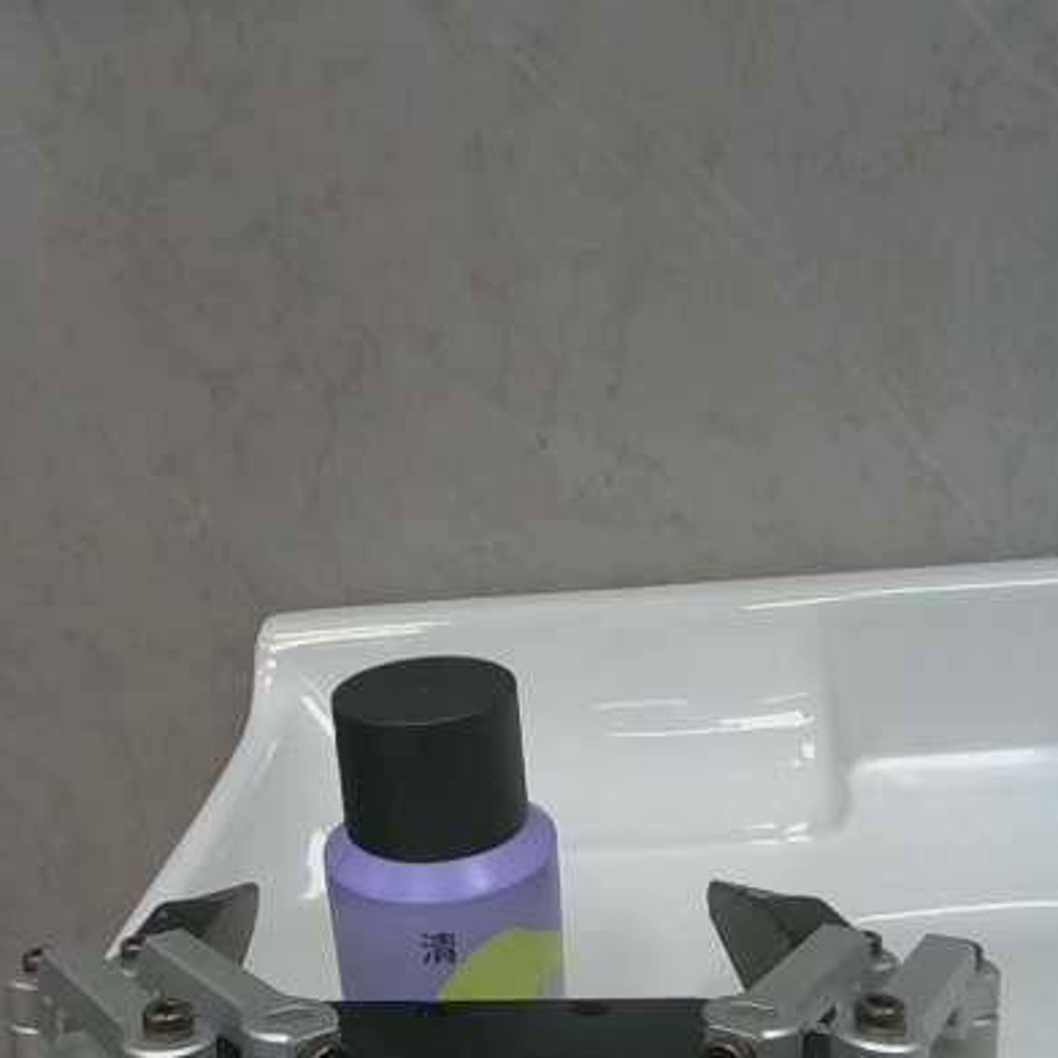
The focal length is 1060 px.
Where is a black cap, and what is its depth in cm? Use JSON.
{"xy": [431, 745], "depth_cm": 17.5}
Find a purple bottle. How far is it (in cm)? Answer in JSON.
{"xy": [442, 853], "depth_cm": 17.9}
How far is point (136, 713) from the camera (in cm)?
45.1
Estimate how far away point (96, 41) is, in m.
0.365
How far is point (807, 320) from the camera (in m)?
0.376
